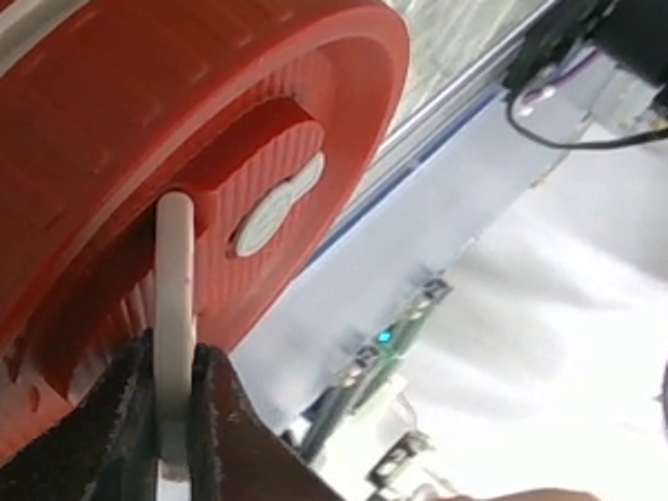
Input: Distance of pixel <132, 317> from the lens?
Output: The range from the camera to pixel <132, 317> is 5.1 inches.
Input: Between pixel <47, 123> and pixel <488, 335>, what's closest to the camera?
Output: Depth-wise, of pixel <47, 123> and pixel <488, 335>, the nearer is pixel <47, 123>.
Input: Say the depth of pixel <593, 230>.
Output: The scene depth at pixel <593, 230> is 52.2 inches.
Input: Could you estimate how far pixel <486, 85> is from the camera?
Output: From the lens, pixel <486, 85> is about 21.4 inches away.
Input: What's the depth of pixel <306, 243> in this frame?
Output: The scene depth at pixel <306, 243> is 7.5 inches.
